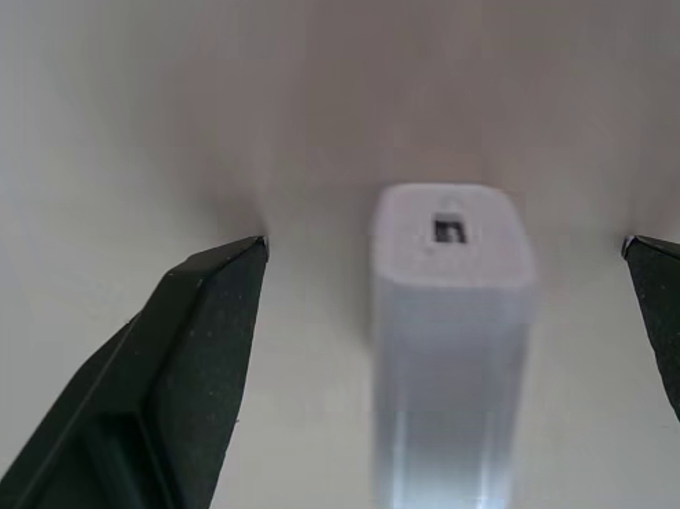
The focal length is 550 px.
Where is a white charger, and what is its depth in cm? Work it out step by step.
Position in the image: (450, 337)
Endpoints: (373, 357), (525, 357)
Span in pixels = 525 - 373 = 152 px
Physical span: about 2.3 cm
Distance = focal length * physical span / span in pixels = 550 * 2.3 / 152 = 8.3 cm
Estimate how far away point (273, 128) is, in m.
0.097
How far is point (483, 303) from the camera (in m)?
0.077
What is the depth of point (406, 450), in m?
0.085
